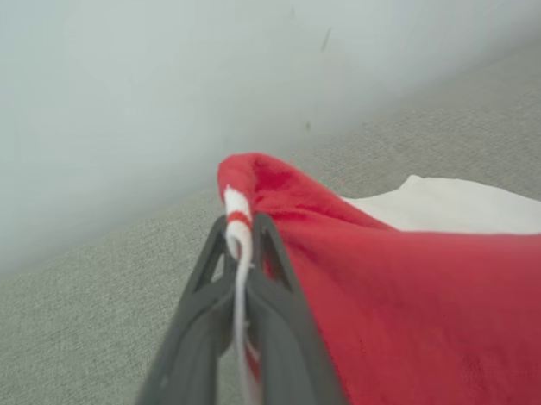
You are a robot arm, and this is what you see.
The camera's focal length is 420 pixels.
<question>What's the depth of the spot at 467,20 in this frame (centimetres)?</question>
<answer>49.6</answer>
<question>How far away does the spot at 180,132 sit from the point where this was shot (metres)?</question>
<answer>0.413</answer>
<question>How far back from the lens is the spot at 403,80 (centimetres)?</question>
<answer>50.8</answer>
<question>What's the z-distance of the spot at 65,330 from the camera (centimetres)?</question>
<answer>21.4</answer>
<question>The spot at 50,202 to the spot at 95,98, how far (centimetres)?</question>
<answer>11.4</answer>
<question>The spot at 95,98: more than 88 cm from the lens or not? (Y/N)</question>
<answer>N</answer>
